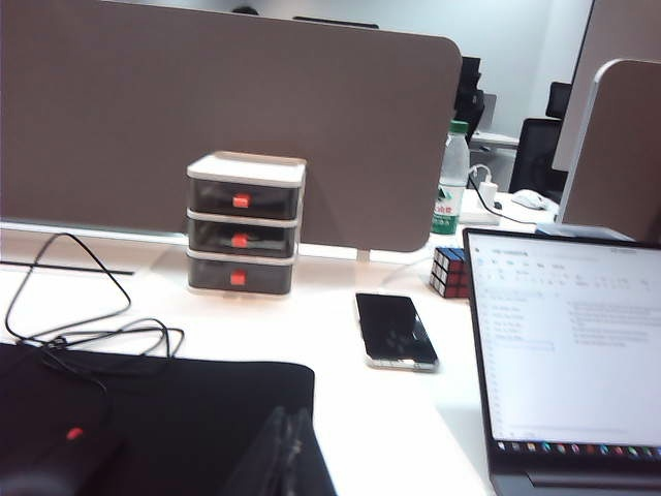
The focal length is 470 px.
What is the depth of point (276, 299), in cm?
58.0
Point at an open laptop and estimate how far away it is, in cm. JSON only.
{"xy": [568, 362], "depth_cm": 34.1}
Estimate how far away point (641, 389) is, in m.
0.345
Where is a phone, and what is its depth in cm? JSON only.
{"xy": [396, 330], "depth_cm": 52.3}
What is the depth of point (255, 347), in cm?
47.3
